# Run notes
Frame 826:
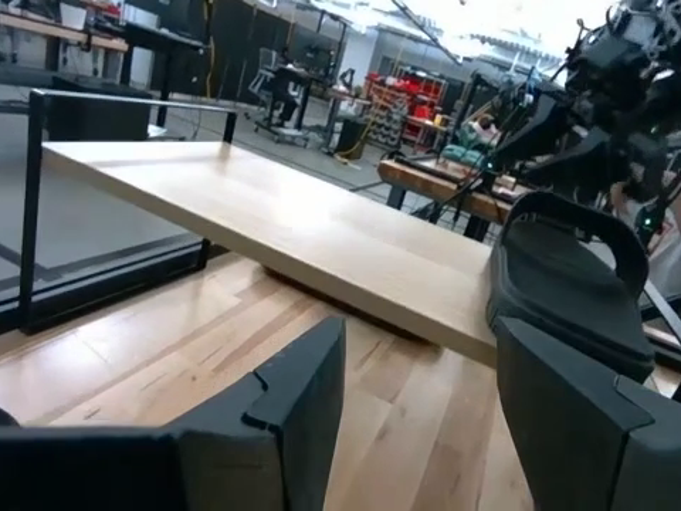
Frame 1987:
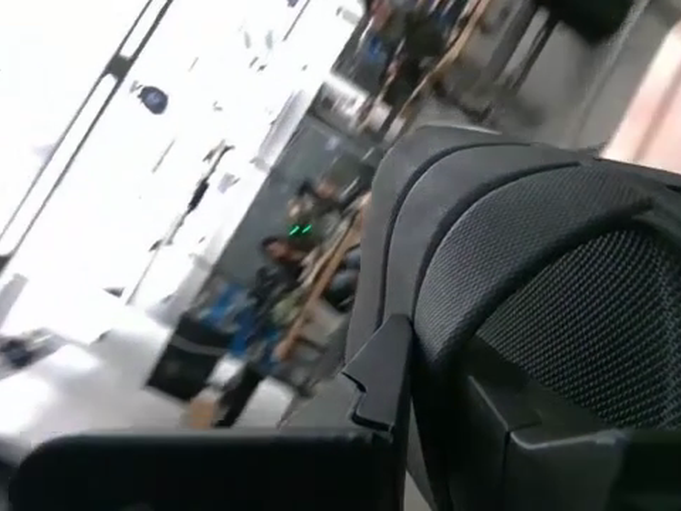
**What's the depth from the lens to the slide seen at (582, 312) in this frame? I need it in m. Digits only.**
0.087

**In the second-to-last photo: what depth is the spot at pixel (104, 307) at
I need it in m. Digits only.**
0.426

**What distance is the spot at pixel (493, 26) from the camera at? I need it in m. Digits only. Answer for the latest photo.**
3.236

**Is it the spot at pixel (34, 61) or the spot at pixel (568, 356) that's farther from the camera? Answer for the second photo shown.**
spot at pixel (34, 61)

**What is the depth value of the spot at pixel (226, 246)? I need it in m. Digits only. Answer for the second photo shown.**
4.018

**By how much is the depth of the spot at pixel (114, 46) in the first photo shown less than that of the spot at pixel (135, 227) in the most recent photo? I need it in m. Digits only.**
0.658

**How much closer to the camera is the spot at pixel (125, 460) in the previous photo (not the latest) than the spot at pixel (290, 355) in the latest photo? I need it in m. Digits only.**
3.450

